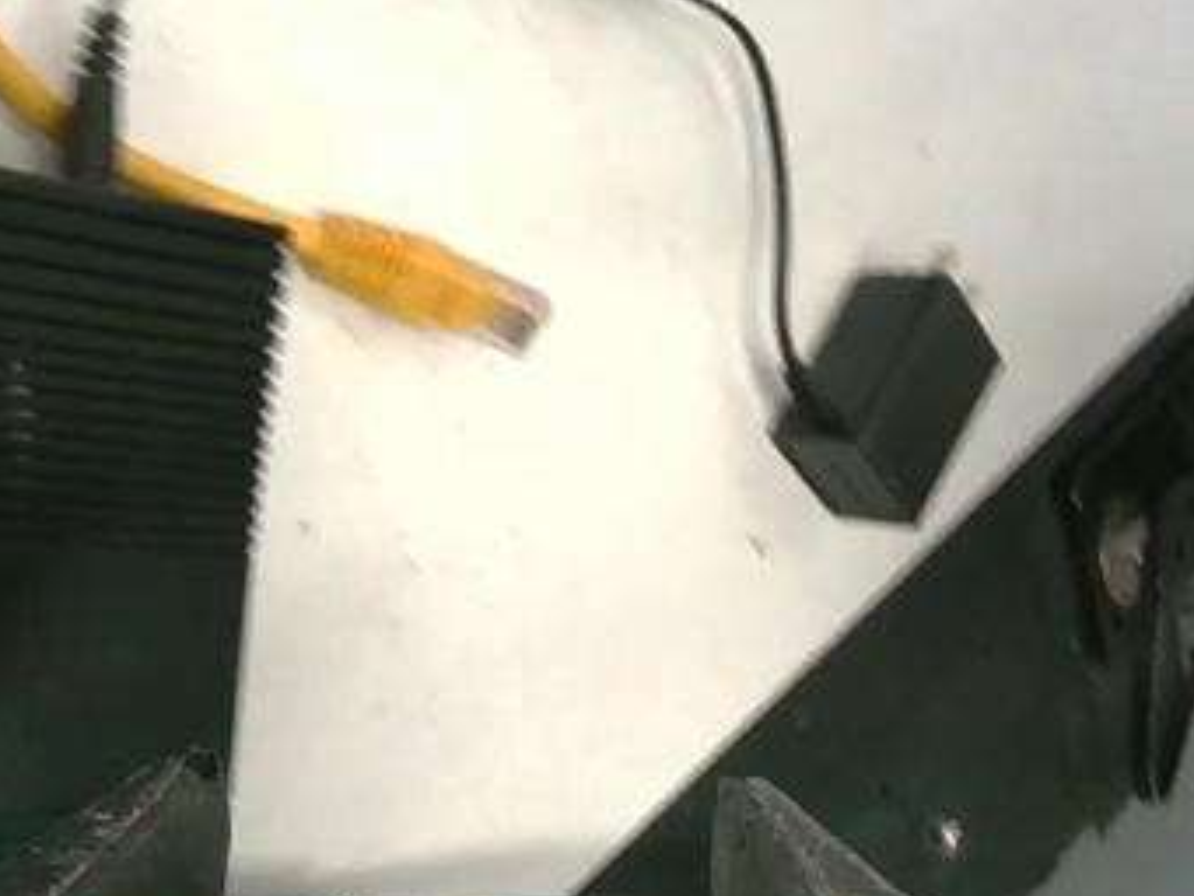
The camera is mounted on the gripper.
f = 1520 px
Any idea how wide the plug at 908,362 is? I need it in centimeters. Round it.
Maybe 4cm.
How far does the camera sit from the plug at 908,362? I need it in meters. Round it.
Roughly 0.34m.
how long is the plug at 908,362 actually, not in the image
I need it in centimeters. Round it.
6cm.
